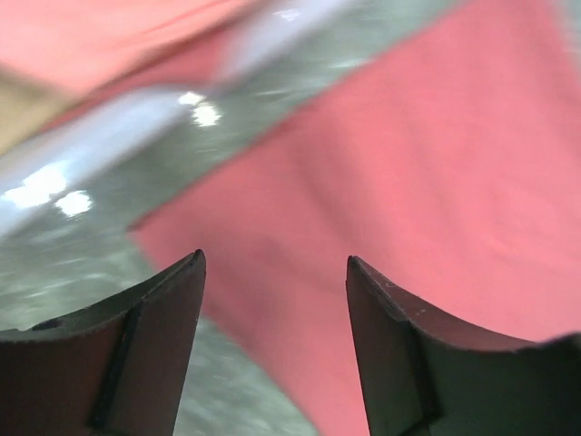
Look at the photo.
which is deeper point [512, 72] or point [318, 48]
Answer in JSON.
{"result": "point [512, 72]"}
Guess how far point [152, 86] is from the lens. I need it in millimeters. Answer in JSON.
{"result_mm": 195}
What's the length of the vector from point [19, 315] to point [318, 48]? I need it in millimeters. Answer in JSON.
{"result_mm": 235}
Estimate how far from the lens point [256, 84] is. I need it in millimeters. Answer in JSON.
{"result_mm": 214}
